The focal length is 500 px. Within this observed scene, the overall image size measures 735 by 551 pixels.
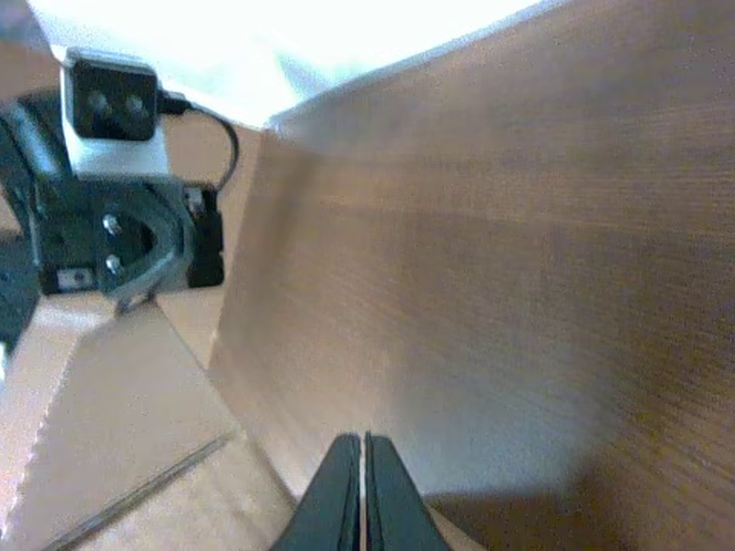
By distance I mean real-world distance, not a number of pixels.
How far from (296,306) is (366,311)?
0.18m

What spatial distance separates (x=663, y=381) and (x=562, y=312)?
6.2cm

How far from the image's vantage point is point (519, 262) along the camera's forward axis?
0.966 feet

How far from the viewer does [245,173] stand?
0.93 metres

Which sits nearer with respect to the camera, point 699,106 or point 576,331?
point 699,106

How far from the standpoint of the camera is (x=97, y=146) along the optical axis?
0.27 m

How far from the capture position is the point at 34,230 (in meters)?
0.26

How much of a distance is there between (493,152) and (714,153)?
0.14 m

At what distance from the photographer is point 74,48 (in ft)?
2.42

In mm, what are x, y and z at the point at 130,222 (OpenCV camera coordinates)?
(-126, -28, 262)

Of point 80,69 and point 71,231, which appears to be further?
point 71,231

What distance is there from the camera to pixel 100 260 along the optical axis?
26.5 cm

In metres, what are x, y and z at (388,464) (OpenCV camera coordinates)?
(0.003, 0.030, 0.079)

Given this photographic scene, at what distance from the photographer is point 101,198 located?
0.26m

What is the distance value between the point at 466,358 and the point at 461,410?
3.3 cm

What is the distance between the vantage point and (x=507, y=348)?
11.42 inches

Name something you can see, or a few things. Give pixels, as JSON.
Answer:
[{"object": "lid", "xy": [109, 458]}]

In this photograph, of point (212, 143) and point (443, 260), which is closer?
point (443, 260)
